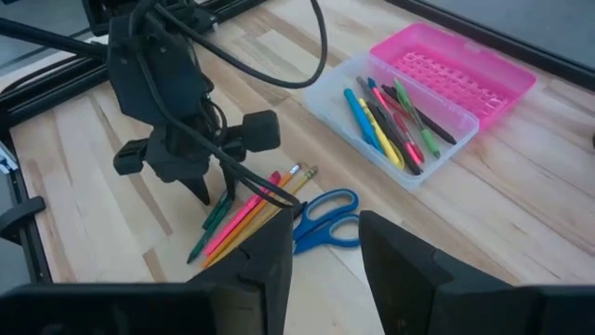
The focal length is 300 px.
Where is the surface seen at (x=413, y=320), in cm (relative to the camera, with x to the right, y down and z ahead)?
(2.6, 3.4, 6.8)

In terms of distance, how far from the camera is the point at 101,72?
561 millimetres

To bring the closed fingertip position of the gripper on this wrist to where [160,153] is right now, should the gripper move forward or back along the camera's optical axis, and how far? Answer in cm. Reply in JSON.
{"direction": "forward", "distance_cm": 16.3}

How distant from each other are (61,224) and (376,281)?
46.3cm

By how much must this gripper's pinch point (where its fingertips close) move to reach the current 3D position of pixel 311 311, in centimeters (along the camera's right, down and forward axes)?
(0.4, 12.7, 20.0)

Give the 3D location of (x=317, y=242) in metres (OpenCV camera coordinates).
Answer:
(0.022, 0.082, 0.342)

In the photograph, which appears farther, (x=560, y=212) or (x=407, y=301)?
(x=560, y=212)

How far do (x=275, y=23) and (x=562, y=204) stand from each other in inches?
22.22

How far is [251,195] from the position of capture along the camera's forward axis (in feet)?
1.291

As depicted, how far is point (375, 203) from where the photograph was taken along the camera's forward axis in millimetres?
371

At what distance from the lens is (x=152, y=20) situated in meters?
0.210

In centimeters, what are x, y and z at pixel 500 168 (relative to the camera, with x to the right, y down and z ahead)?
(25.8, -0.1, 38.0)

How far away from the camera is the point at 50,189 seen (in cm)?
43.6

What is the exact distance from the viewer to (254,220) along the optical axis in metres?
0.375

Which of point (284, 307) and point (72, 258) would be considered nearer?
point (284, 307)

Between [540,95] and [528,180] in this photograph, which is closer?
[528,180]

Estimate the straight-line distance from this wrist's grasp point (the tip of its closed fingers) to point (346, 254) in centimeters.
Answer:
24.6

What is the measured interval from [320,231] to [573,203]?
0.969 feet

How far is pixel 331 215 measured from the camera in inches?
14.12

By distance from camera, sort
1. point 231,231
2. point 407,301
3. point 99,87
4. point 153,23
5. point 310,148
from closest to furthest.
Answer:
point 407,301 → point 153,23 → point 231,231 → point 310,148 → point 99,87

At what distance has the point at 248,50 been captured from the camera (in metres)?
0.579

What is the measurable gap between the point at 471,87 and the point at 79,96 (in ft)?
2.231

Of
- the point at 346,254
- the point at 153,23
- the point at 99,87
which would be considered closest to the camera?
the point at 153,23

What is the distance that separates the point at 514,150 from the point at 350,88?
0.242 m

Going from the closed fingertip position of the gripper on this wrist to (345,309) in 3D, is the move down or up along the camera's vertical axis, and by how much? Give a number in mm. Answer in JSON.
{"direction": "down", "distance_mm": 125}

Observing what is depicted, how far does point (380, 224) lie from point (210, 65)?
0.552 meters

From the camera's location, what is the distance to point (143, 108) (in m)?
0.224
